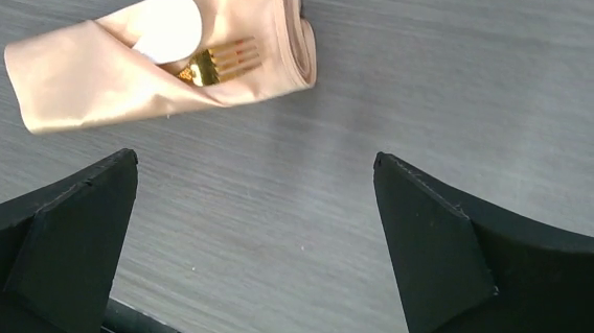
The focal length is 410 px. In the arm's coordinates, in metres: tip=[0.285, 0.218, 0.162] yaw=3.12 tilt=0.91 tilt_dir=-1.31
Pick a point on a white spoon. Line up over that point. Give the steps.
White spoon: pixel (169, 22)
Going straight down, the gripper lands at: (327, 139)
Error right in the image ≈ -0.113 m
Error up in the image ≈ 0.085 m
Image right, in the arm's axes = (cos(yaw), sin(yaw)) = (cos(3.12), sin(3.12)) = (-1.000, 0.022)
Image up, in the arm's axes = (-sin(yaw), cos(yaw)) = (-0.022, -1.000)
Move = error right × image right + error up × image up = -0.113 × (-1.000, 0.022) + 0.085 × (-0.022, -1.000) = (0.111, -0.087) m
New position = tip + move = (0.285, 0.218) + (0.111, -0.087) = (0.396, 0.131) m
Length of the move = √(0.111² + (-0.087)²) = 0.141 m
Lined up before moving (within 0.02 m)? 0.141 ≥ 0.02, so no
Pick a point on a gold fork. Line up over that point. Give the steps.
Gold fork: pixel (219, 64)
Going straight down, the gripper lands at: (327, 139)
Error right in the image ≈ -0.075 m
Error up in the image ≈ 0.052 m
Image right, in the arm's axes = (cos(yaw), sin(yaw)) = (cos(3.12), sin(3.12)) = (-1.000, 0.022)
Image up, in the arm's axes = (-sin(yaw), cos(yaw)) = (-0.022, -1.000)
Move = error right × image right + error up × image up = -0.075 × (-1.000, 0.022) + 0.052 × (-0.022, -1.000) = (0.074, -0.054) m
New position = tip + move = (0.285, 0.218) + (0.074, -0.054) = (0.359, 0.164) m
Length of the move = √(0.074² + (-0.054)²) = 0.092 m
Lined up before moving (within 0.02 m)? 0.092 ≥ 0.02, so no
